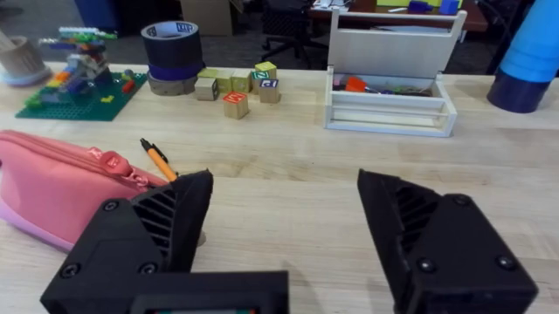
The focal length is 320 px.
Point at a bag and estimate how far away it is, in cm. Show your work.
Position in the image: (63, 177)
Edges: (64, 249), (85, 148)
Apparent span = sqrt((85 - 64)^2 + (249 - 148)^2) = 103 px
Real span: about 9.8 cm
Distance from the camera = focal length * real span / apparent span = 320 * 9.8 / 103 = 30.4 cm
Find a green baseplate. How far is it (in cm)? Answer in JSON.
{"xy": [82, 107], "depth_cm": 52.7}
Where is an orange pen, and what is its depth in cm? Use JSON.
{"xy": [155, 155], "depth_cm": 42.3}
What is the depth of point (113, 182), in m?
0.280
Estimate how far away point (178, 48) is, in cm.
51.7
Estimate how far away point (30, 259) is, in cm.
31.8
